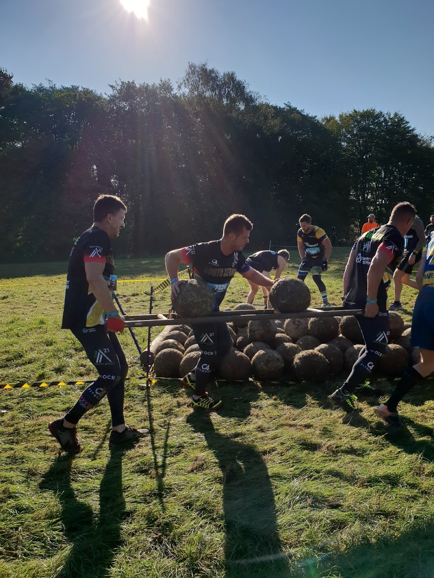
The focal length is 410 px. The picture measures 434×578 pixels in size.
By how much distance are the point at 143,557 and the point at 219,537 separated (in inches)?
21.7

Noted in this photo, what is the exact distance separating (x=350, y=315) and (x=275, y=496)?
2.28 metres

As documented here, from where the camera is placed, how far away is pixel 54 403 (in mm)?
5676

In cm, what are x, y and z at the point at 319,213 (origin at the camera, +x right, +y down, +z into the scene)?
(1047, -766, 4184)

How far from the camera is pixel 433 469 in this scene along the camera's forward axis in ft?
12.3

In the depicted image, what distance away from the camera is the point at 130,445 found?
448 centimetres

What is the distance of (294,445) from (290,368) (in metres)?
2.28

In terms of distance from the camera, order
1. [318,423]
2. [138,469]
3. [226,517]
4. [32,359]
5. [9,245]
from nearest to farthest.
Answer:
[226,517], [138,469], [318,423], [32,359], [9,245]

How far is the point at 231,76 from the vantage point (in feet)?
135

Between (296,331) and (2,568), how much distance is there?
17.3 ft

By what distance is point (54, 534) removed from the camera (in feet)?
10.3

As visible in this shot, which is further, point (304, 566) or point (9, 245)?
point (9, 245)

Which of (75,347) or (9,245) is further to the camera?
(9,245)

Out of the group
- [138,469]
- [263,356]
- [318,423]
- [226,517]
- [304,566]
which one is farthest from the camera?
[263,356]

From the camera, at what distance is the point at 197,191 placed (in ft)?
123

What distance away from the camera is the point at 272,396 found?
572 centimetres

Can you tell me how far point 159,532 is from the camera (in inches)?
122

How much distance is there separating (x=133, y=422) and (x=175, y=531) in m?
2.16

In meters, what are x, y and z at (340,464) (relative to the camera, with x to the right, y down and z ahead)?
(1.18, 1.67, 3.91)

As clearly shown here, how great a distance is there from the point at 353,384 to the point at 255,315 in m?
1.57

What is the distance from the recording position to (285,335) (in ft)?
23.1

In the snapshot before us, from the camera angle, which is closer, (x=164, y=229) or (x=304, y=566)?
(x=304, y=566)

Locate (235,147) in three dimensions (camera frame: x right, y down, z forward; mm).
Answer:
(1722, -13527, 39219)
